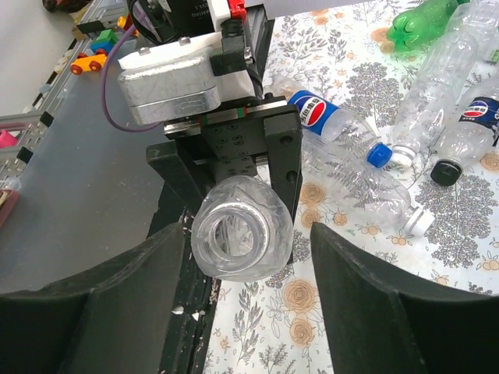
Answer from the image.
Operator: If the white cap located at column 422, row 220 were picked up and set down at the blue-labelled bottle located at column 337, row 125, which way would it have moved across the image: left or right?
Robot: Left.
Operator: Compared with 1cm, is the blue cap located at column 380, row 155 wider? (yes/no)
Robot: Yes.
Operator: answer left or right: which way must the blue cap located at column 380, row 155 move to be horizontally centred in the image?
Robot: Left.
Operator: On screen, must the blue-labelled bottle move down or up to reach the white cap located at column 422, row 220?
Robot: Down.
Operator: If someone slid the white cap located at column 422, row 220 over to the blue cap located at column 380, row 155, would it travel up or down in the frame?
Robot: Up.
